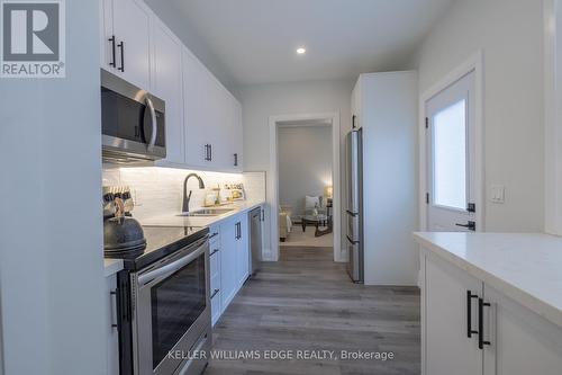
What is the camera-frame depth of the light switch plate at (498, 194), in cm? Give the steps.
Edges: (497, 184), (497, 203)
Physical size across the line of sight ≈ 12.1 cm
Apparent size = 203 - 184 = 19 px
Focal length ≈ 270 px
Depth = focal length × physical size / apparent size = 270 × 12.1 / 19 = 171.9 cm
